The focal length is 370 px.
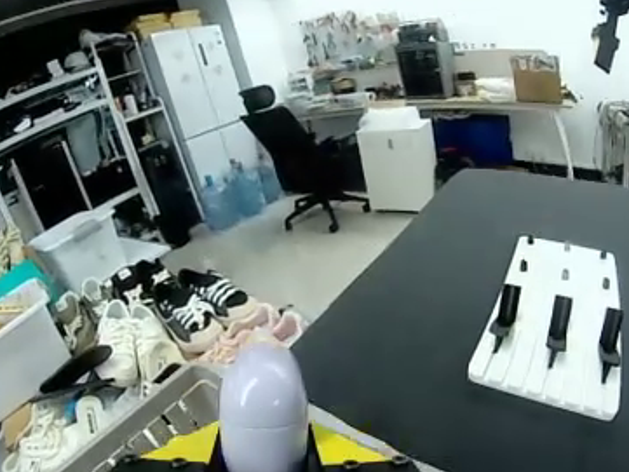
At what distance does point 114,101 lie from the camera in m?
2.547

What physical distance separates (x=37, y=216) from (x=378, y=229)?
246.5cm

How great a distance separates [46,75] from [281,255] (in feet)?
7.814

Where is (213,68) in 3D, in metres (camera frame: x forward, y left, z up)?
(3.228, 0.923, 1.657)

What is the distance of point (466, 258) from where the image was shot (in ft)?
1.631

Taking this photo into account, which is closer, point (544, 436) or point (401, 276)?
point (544, 436)

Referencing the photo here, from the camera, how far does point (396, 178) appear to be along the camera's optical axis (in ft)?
8.087

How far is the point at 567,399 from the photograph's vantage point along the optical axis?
9.49 inches

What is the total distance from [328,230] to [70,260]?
5.884ft

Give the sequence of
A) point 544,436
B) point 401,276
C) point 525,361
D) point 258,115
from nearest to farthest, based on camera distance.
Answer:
point 544,436, point 525,361, point 401,276, point 258,115

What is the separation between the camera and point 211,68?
3.206 meters

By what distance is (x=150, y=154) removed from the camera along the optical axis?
9.686 feet

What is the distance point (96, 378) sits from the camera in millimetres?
656

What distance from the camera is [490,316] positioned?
1.235 ft

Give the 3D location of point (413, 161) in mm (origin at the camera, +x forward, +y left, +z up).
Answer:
(2348, -659, 504)

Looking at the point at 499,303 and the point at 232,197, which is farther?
the point at 232,197

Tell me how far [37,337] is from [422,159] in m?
2.305

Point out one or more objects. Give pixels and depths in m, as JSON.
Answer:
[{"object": "case", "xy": [262, 427], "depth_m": 0.078}]
